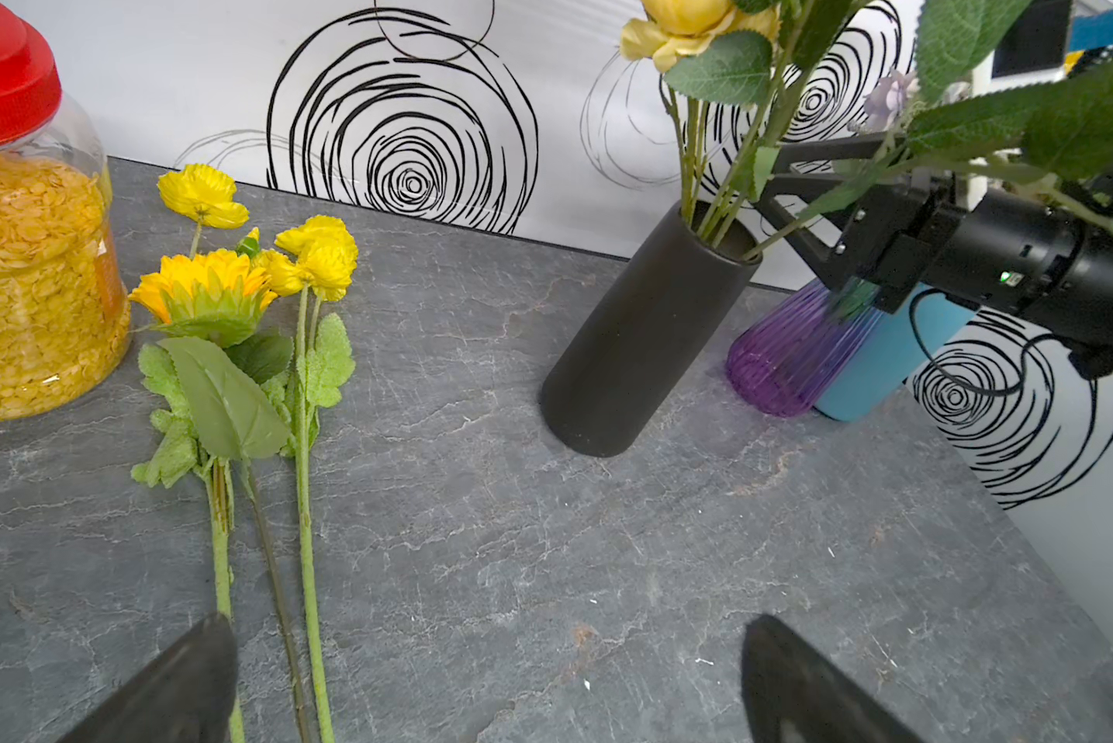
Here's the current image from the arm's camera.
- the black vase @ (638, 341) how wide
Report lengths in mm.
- 79 mm.
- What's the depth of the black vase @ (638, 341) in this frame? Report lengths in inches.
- 15.0 in.
